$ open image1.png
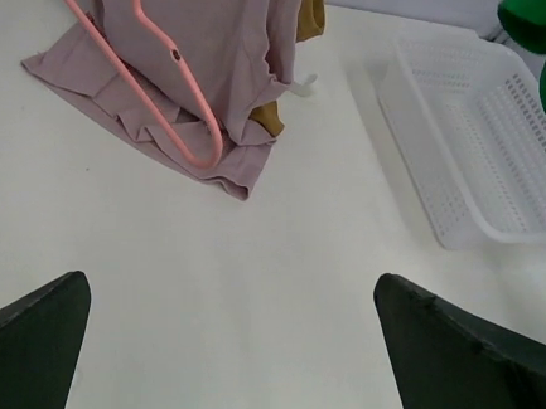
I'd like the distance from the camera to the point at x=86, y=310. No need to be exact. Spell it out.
fourteen centimetres

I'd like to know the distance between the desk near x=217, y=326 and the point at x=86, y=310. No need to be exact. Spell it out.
thirty-eight centimetres

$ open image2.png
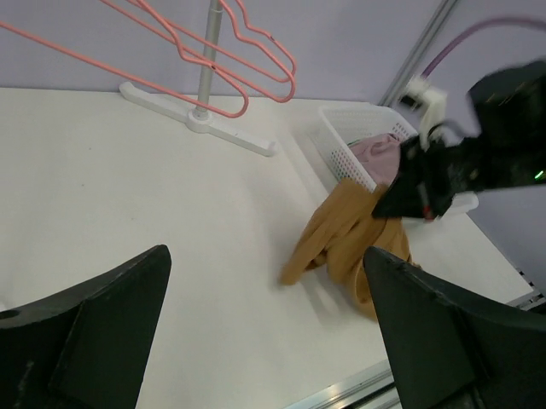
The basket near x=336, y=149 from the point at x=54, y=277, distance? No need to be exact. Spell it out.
fifty-six centimetres

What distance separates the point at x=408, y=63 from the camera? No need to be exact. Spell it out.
one hundred three centimetres

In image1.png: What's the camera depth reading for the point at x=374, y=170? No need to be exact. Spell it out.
seventy-two centimetres

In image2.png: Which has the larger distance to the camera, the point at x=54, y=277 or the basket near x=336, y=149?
the basket near x=336, y=149

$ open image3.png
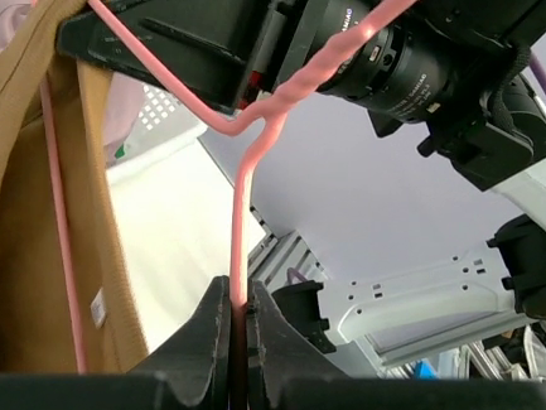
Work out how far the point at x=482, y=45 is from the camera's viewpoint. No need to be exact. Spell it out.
twenty-six centimetres

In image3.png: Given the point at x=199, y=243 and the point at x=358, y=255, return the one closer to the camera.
the point at x=199, y=243

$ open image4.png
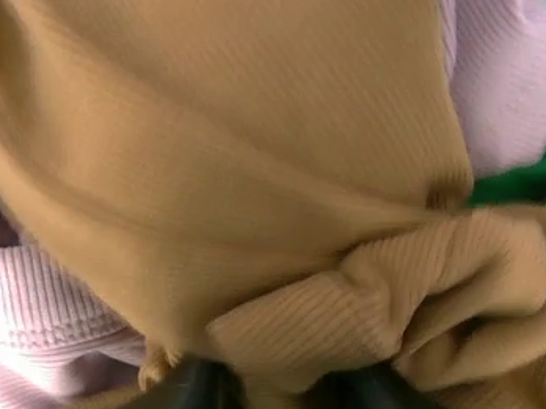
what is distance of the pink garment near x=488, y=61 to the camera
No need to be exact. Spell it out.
fourteen centimetres

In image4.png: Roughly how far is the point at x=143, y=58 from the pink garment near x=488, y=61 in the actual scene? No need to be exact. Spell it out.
seven centimetres

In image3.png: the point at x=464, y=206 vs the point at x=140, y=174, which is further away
the point at x=464, y=206

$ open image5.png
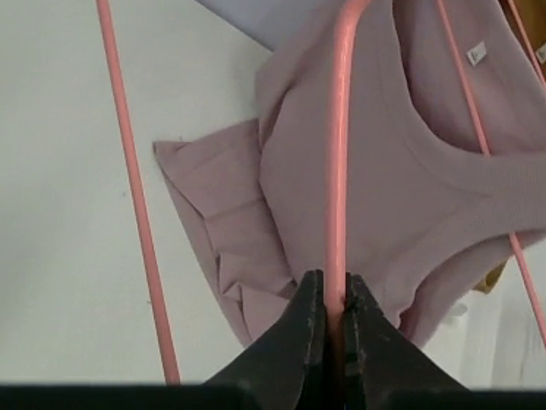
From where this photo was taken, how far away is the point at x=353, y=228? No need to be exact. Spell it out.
forty-seven centimetres

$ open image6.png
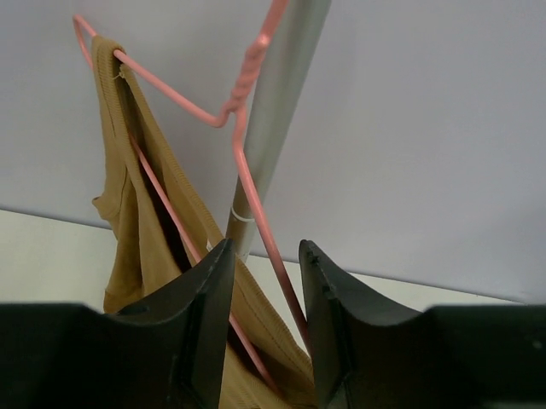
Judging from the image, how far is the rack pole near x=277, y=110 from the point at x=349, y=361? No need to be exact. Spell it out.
eleven centimetres

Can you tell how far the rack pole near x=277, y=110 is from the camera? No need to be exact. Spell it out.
fifteen centimetres

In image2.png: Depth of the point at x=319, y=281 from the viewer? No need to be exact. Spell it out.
fifty-eight centimetres

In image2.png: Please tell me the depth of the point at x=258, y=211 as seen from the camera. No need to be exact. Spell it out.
sixty-four centimetres

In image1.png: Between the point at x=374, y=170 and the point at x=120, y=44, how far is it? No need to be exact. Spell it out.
thirty-eight centimetres

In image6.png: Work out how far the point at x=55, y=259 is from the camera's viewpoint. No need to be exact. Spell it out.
forty-eight centimetres

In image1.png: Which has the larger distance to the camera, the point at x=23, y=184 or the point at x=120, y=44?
the point at x=120, y=44

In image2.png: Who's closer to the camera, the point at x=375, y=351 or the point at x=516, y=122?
the point at x=516, y=122

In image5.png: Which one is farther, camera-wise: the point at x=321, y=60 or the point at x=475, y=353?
the point at x=475, y=353

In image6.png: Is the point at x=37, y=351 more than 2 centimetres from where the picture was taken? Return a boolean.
true

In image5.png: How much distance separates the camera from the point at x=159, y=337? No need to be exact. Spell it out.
fifty-one centimetres

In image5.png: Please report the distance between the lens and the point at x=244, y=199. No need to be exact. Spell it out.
sixty-two centimetres

